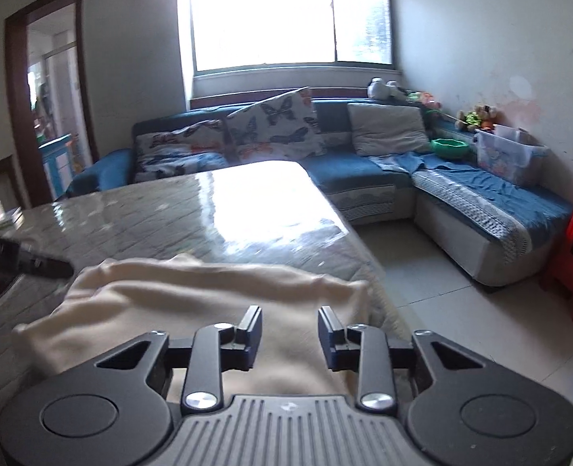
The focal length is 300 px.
Which lies at a shorter distance from the camera: point (197, 409) or point (145, 117)?
point (197, 409)
which is nearer, point (132, 307) or point (368, 107)
point (132, 307)
How far off is point (303, 112) from whoever took this picture? Give it in metres. Round it. Just the number.
1.9
